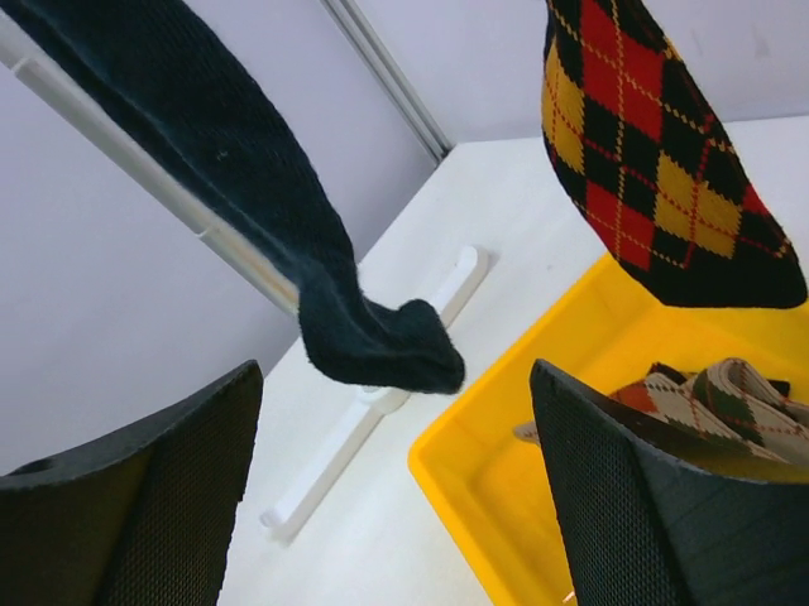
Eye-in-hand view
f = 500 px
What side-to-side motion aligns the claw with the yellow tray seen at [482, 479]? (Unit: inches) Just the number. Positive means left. -2.6
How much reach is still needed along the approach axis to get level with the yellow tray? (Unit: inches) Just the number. 2.7
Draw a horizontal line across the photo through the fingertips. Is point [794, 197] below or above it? above
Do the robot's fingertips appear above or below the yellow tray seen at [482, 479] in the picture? above
